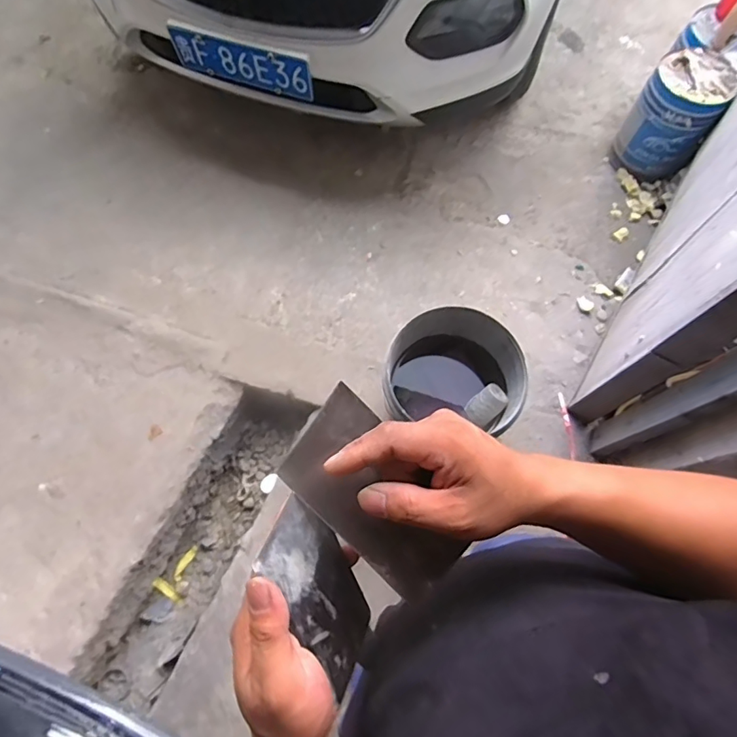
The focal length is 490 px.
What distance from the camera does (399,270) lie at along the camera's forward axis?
1654 mm

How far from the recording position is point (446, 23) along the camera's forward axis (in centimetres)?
136.3

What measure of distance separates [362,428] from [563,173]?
196.6 cm

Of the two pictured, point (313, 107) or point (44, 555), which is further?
point (313, 107)

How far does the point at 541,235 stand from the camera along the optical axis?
1.849 m

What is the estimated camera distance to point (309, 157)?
2045 millimetres

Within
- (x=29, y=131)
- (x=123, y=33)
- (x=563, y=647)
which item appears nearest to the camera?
(x=563, y=647)

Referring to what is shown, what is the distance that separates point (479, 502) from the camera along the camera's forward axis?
0.941 ft

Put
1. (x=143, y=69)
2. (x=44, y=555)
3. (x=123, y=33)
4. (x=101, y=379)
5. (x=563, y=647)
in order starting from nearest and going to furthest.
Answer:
(x=563, y=647) < (x=44, y=555) < (x=101, y=379) < (x=123, y=33) < (x=143, y=69)

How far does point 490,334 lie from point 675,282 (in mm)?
436

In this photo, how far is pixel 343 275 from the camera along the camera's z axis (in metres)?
1.620

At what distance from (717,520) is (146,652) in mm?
1512

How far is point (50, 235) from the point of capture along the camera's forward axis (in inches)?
65.29

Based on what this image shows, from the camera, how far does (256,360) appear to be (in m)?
1.475

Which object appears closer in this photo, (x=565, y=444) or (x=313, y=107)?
(x=565, y=444)

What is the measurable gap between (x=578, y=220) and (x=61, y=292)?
1833 mm

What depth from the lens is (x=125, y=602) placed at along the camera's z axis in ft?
4.364

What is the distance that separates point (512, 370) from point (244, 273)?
0.923 metres

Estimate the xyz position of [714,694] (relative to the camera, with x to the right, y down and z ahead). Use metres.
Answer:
(0.141, 0.133, 0.200)

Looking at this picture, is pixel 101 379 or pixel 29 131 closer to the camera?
pixel 101 379

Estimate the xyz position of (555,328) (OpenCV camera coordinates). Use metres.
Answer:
(0.608, -0.131, 1.593)

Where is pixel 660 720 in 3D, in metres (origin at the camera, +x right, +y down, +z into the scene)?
(0.124, 0.149, 0.208)

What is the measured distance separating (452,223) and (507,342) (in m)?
0.864
